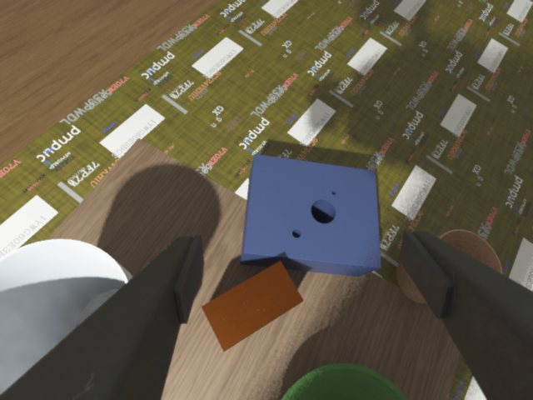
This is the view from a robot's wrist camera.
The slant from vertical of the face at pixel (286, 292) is 90 deg.
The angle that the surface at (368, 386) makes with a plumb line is 37 deg.
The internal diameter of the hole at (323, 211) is 1.0 in.
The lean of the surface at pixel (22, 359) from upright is 4 deg.
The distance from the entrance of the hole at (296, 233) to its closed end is 0.6 in.
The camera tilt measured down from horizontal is 66 deg.
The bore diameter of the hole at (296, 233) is 0.3 in.
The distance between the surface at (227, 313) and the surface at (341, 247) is 4.7 in.
